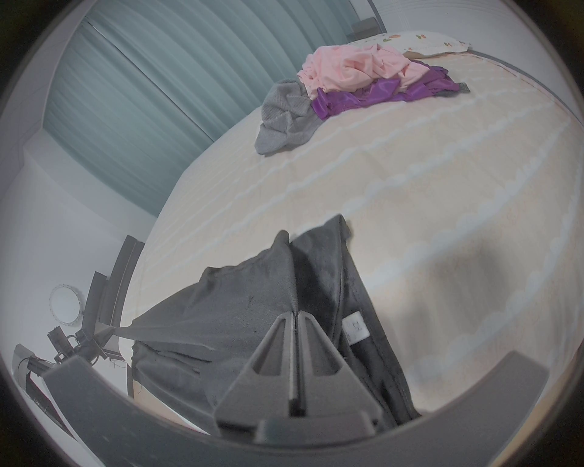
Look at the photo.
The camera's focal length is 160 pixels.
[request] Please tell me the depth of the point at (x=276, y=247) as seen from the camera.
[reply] 155 mm
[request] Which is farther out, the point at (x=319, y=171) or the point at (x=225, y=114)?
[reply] The point at (x=225, y=114)
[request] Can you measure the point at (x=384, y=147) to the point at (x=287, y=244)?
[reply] 176 mm
